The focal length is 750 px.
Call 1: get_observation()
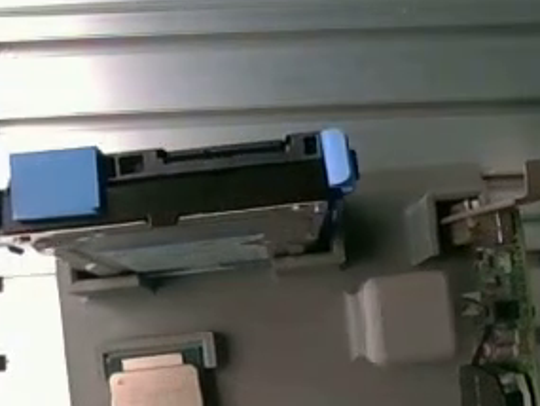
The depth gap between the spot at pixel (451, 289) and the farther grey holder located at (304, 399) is 12.4 centimetres.
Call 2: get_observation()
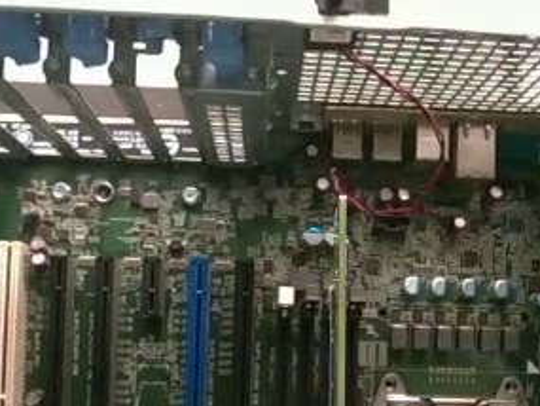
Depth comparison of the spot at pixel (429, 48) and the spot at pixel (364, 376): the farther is the spot at pixel (364, 376).
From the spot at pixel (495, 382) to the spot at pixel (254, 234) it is 13.1 centimetres.
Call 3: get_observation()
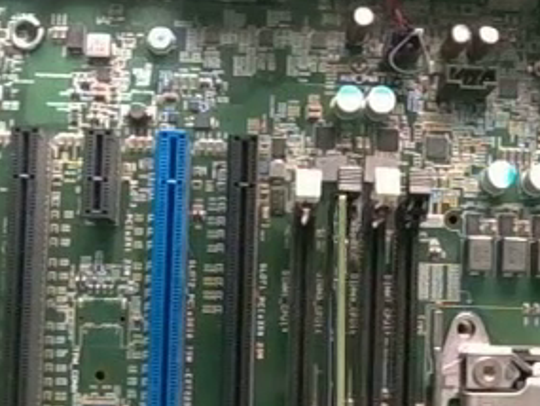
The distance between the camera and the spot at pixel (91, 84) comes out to 23.1 centimetres.
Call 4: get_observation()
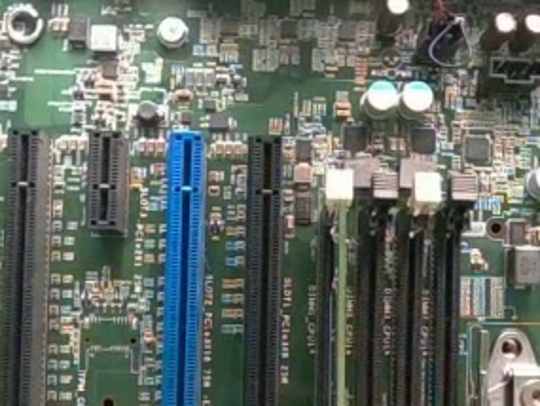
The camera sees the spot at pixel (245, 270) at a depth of 19.5 centimetres.
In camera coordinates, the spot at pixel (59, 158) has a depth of 20.5 centimetres.
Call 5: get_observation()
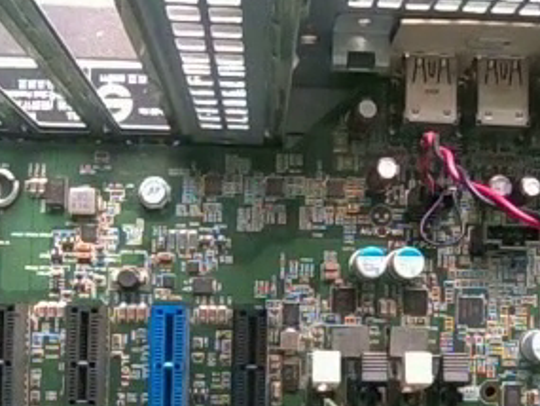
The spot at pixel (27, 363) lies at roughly 18.9 centimetres from the camera.
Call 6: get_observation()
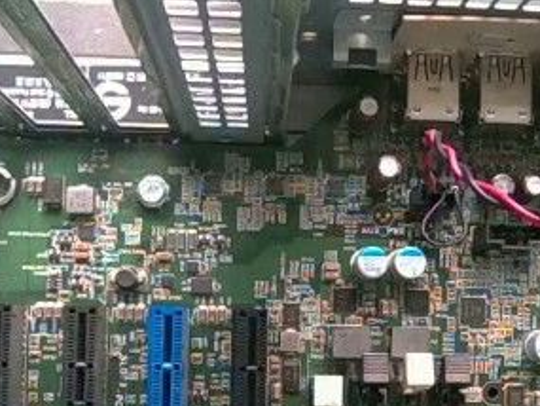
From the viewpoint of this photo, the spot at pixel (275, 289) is 19.2 centimetres away.
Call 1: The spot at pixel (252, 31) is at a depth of 40.1 centimetres.
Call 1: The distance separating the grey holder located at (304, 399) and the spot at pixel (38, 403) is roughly 13.4 centimetres.
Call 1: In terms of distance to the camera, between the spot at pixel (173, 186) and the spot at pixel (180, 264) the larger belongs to the spot at pixel (180, 264).
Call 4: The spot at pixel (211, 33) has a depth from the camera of 21.2 centimetres.
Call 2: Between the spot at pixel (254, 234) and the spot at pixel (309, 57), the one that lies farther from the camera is the spot at pixel (254, 234).
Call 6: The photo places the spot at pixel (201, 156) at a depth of 19.8 centimetres.
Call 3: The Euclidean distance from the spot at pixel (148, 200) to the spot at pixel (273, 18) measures 6.7 centimetres.
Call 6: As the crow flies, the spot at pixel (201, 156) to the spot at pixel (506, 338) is 9.3 centimetres.
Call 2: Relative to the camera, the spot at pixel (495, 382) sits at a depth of 33.4 centimetres.
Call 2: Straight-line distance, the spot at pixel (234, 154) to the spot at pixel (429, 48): 10.4 centimetres.
